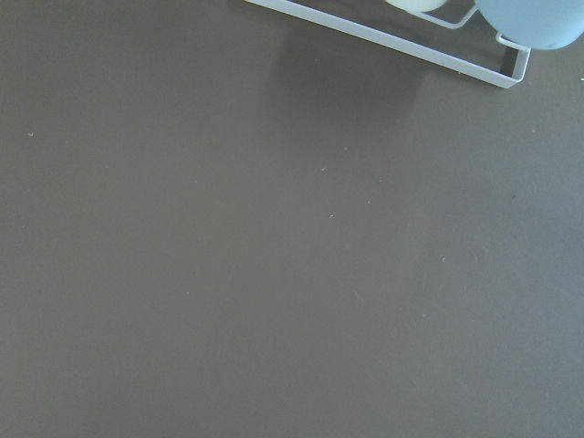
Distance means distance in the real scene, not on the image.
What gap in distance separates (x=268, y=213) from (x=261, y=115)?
6.9 centimetres

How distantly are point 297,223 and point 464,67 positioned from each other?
0.167 m

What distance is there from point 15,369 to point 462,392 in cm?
30.5

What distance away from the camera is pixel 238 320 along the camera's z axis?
291mm

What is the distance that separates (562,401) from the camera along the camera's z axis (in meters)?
0.313

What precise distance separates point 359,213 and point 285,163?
64 millimetres

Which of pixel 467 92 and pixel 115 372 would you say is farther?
pixel 467 92

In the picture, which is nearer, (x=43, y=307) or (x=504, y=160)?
(x=43, y=307)

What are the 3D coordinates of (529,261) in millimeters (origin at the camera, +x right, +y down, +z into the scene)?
(176, 30, 314)

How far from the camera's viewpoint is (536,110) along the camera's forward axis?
319mm

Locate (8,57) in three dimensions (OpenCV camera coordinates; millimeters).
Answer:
(-190, -110, 282)

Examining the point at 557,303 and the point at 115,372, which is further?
the point at 557,303

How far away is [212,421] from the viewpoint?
0.287 m

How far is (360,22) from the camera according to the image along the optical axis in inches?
12.05

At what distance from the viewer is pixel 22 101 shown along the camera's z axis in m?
0.282

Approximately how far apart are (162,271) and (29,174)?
108 millimetres

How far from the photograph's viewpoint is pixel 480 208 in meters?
0.312

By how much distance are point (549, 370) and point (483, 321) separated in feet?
0.210

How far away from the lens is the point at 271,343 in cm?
29.3

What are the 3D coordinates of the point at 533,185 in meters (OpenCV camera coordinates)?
(0.180, -0.027, 0.317)

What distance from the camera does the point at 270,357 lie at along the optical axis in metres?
0.292
